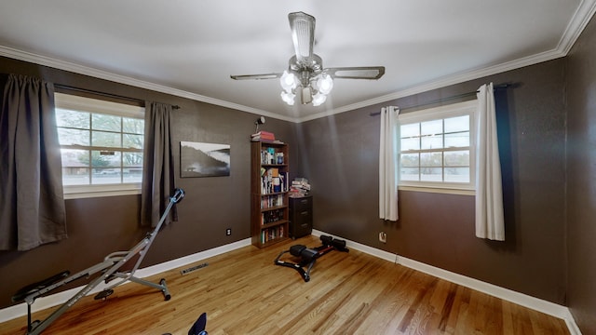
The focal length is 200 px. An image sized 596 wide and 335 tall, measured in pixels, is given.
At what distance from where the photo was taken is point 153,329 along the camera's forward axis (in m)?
1.67

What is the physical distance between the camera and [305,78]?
1.61 meters

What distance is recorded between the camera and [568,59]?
1.73 meters

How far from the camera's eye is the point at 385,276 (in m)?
2.49

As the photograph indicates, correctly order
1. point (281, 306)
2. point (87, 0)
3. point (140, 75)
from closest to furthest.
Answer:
point (87, 0) < point (281, 306) < point (140, 75)

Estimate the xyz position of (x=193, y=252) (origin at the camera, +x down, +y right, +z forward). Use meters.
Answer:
(1.24, -1.53, 2.88)

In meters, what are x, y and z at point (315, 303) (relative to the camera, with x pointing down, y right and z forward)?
(1.38, 0.17, 2.00)

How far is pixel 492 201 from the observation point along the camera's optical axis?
2.03 metres

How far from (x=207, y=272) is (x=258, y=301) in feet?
3.16

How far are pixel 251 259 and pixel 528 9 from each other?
369 centimetres

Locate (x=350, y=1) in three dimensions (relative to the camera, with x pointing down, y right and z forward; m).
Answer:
(-1.08, 0.34, 1.28)

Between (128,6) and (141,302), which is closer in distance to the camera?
(128,6)

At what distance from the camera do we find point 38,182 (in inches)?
72.9

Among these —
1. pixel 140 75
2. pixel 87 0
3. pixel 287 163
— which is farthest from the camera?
pixel 287 163

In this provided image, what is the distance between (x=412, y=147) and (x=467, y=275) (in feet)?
5.39

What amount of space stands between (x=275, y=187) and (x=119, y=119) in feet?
7.71

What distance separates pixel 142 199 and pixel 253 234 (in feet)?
5.73

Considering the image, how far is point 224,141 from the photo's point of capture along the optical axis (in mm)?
3227

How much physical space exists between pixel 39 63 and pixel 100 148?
90cm

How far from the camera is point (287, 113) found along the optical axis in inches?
154

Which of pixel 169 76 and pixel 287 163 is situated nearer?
pixel 169 76

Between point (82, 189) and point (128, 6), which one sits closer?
point (128, 6)

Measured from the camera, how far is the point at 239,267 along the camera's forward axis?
8.85 ft
